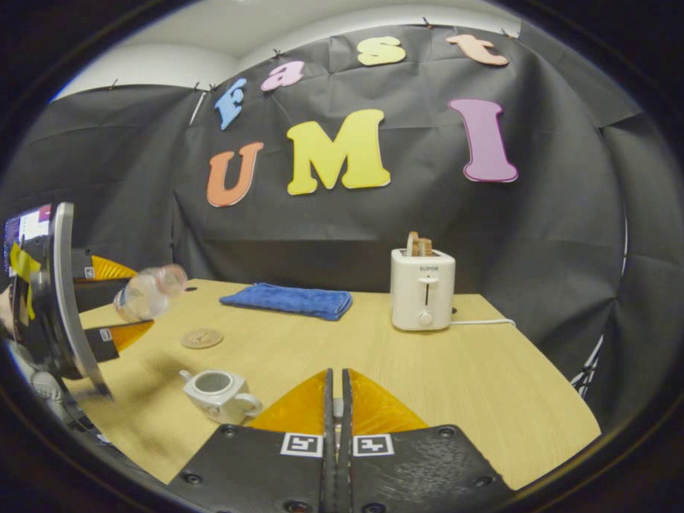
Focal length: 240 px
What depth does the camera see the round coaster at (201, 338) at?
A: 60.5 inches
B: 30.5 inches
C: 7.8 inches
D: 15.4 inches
D
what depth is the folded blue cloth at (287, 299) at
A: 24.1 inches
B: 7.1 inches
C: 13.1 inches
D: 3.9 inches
A
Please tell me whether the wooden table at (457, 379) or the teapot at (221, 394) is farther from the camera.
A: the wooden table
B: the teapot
A
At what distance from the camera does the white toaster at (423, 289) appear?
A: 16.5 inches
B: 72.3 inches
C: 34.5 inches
A
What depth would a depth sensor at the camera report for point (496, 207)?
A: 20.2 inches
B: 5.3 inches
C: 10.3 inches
A
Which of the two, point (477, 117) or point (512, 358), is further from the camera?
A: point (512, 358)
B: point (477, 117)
B
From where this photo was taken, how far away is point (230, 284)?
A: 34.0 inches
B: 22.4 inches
A
